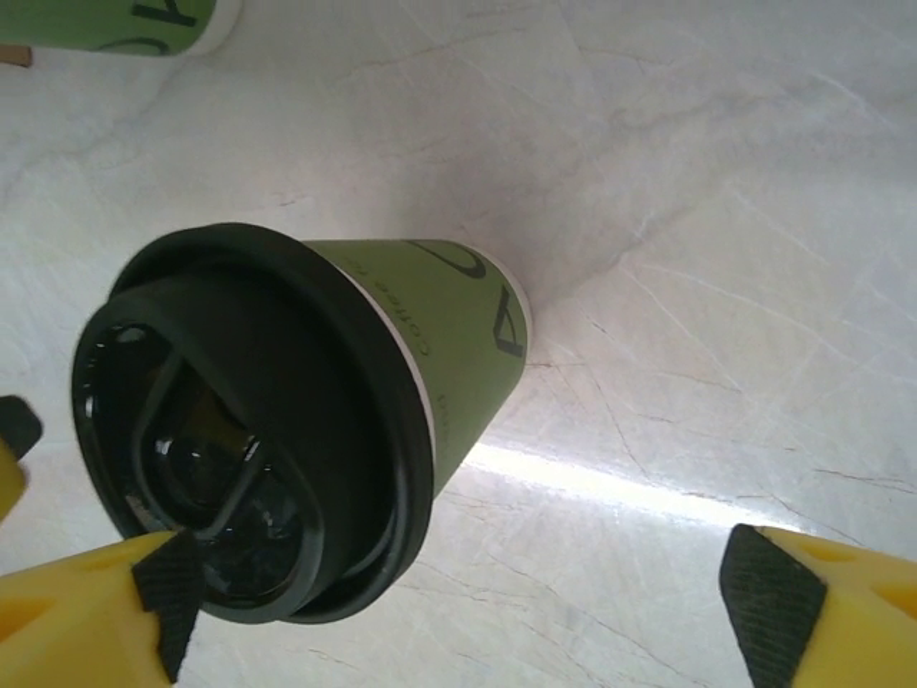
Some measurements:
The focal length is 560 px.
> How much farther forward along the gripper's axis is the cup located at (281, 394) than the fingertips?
1.1 cm
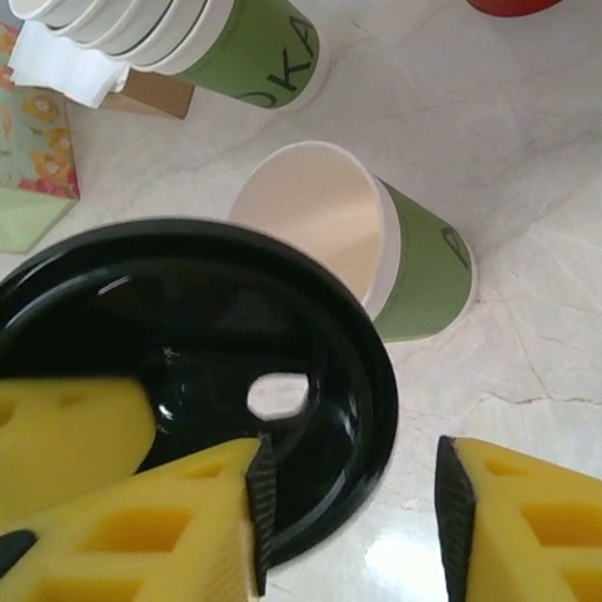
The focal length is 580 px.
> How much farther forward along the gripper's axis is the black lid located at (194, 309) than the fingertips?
3.1 cm
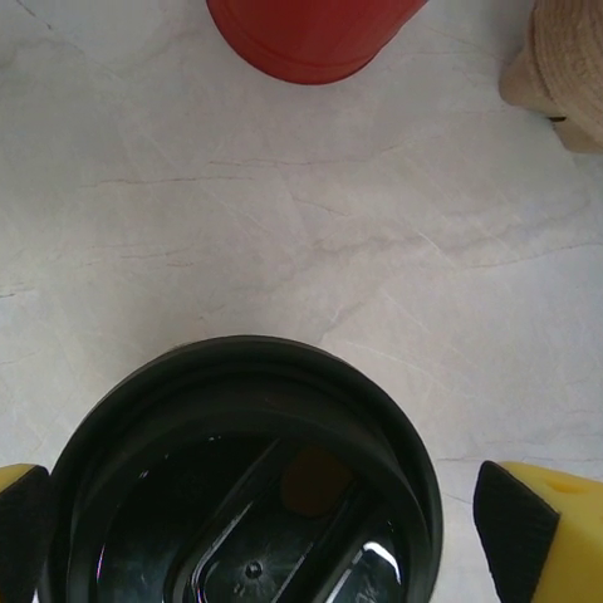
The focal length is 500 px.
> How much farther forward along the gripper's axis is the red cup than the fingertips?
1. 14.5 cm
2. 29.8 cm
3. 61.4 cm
1.
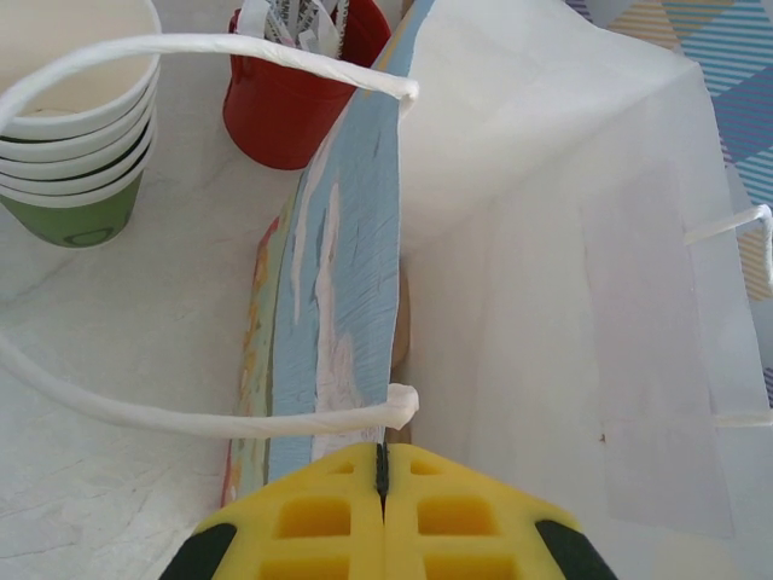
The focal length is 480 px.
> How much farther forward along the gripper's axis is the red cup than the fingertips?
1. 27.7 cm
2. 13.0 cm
1.
